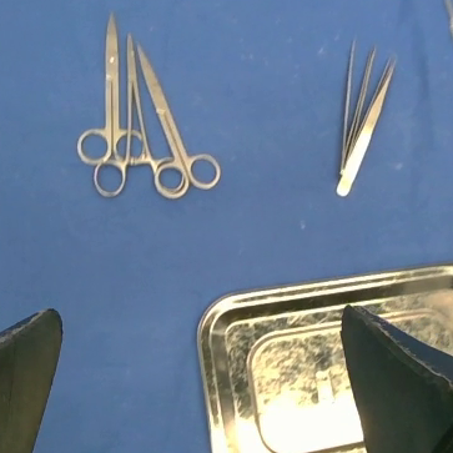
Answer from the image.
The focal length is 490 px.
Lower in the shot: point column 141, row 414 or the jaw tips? In the shot, point column 141, row 414 appears lower than the jaw tips.
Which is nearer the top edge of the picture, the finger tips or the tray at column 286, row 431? The finger tips are closer to the top edge than the tray at column 286, row 431.
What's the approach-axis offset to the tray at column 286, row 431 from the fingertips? 5 centimeters forward.
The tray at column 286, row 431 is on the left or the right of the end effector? That's right.
